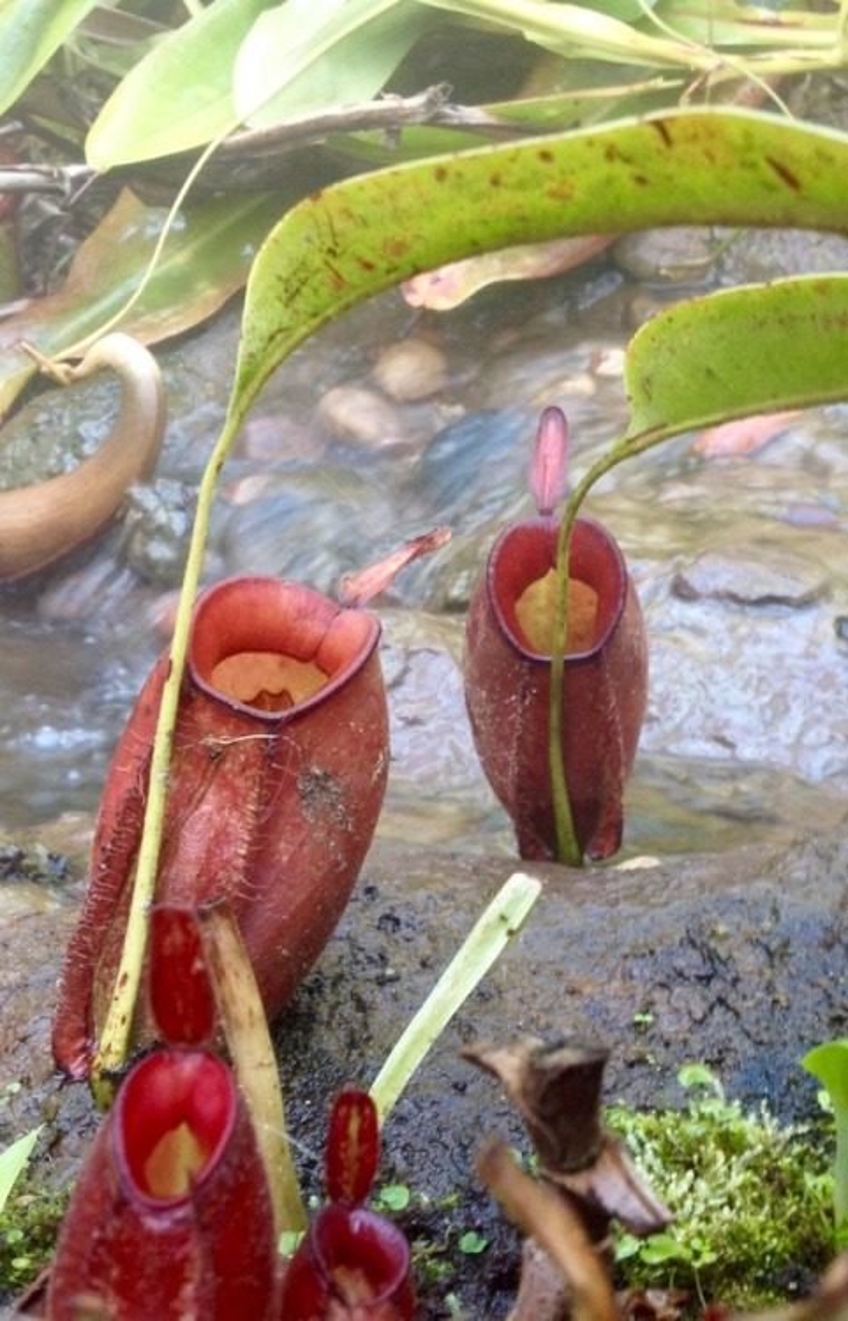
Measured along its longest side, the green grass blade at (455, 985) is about 6.3 centimetres.
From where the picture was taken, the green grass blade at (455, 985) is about 45.6 centimetres away.
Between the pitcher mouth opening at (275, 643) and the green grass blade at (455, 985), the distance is 12.4 centimetres.
